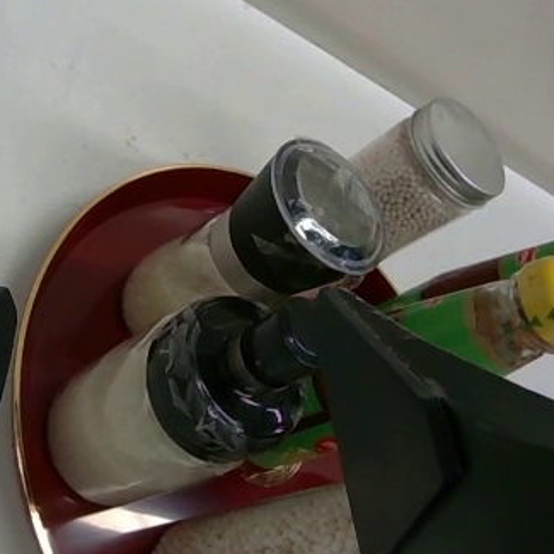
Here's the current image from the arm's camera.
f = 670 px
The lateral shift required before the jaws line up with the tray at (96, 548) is 1.3 in to the left.
